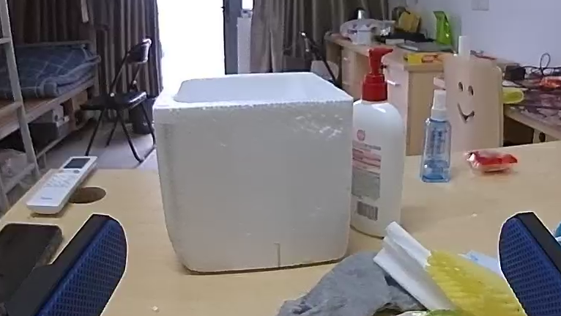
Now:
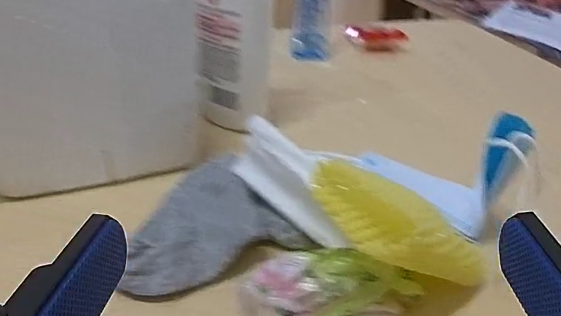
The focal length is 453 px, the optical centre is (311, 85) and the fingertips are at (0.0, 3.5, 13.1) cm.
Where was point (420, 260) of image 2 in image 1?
[492, 312]
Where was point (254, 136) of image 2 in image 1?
[389, 236]
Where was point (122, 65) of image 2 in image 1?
[296, 184]
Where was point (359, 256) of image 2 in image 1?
[456, 313]
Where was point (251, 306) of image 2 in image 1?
out of view
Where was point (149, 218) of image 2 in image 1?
[310, 291]
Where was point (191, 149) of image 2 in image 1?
[342, 247]
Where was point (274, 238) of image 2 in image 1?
[400, 308]
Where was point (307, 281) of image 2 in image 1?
out of view
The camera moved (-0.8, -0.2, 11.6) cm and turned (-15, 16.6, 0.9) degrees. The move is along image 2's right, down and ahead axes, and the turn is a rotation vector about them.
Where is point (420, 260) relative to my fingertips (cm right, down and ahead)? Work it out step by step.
Same point in image 1: (492, 312)
Lens distortion: too large to triangulate
Depth ≈ 17.2 cm
Right of the camera ≈ 4.4 cm
Down from the camera ≈ 7.2 cm
Offset = (right, down, depth) - fingertips = (4.4, 7.2, 17.2) - (0.0, 3.5, 13.1) = (4.4, 3.7, 4.1) cm
Between the fingers? no
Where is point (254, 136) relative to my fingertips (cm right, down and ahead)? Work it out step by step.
Same point in image 1: (389, 236)
Lens distortion: too large to triangulate
Depth ≈ 25.4 cm
Right of the camera = (x - centre x) · depth / focal length = (254 - 311) · 25.4 / 453 = -3.2 cm
Down from the camera = (y - centre y) · depth / focal length = (136 - 85) · 25.4 / 453 = 2.9 cm
Offset = (right, down, depth) - fingertips = (-3.2, 2.9, 25.4) - (0.0, 3.5, 13.1) = (-3.2, -0.6, 12.3) cm
Between the fingers? no
